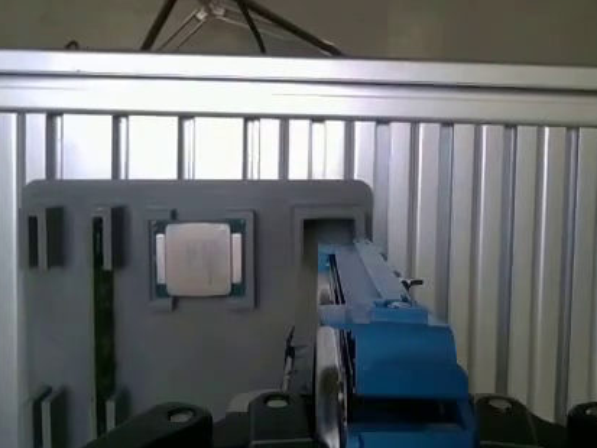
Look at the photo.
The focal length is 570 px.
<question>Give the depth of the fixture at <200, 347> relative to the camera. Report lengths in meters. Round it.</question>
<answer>Around 0.35 meters.</answer>
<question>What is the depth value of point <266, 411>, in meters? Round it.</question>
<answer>Around 0.10 meters.</answer>
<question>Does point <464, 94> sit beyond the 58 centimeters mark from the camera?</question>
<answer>No.</answer>
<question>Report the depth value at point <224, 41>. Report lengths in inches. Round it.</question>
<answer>Around 43 inches.</answer>
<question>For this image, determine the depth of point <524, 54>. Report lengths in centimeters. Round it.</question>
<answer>Around 113 centimeters.</answer>
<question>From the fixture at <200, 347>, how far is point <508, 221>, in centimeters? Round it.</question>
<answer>Around 21 centimeters.</answer>
